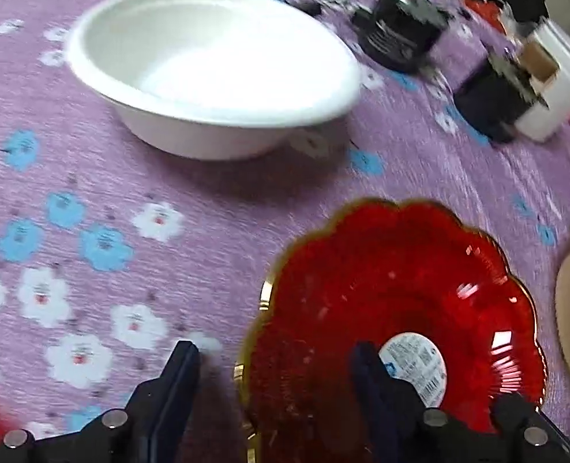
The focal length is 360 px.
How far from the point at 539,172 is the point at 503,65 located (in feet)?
0.35

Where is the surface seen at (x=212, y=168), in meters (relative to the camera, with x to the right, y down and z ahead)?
(-0.034, -0.030, 0.164)

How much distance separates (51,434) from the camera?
3.78 inches

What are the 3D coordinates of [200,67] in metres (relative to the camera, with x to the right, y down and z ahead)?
(-0.046, -0.092, 0.178)

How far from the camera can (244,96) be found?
0.17 m

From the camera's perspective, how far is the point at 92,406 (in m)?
0.11

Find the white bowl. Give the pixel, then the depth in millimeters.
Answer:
[213, 64], 180 millimeters

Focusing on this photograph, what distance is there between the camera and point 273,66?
17.5 centimetres

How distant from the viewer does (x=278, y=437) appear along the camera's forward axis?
0.350ft

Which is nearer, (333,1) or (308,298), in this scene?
(308,298)

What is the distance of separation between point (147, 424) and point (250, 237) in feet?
0.31

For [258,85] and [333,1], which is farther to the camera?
[333,1]

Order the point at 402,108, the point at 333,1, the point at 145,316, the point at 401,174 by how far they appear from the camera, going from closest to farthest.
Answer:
1. the point at 145,316
2. the point at 401,174
3. the point at 402,108
4. the point at 333,1

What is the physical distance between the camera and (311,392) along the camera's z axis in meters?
0.13

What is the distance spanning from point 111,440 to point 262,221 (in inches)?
4.47

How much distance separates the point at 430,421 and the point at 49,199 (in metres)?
0.17

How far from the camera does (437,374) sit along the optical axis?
0.500 ft

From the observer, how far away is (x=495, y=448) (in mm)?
63
